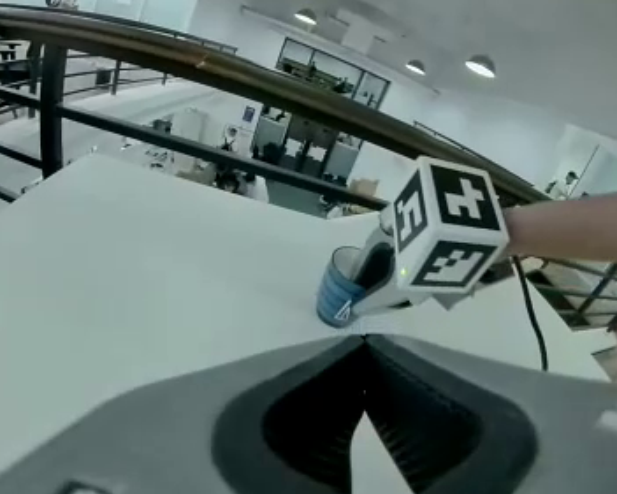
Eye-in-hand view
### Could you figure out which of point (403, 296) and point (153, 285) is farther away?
Point (153, 285).

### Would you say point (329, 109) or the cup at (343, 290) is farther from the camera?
Point (329, 109).

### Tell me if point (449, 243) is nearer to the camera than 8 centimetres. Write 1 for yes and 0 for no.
0

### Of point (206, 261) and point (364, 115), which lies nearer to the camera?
Point (206, 261).

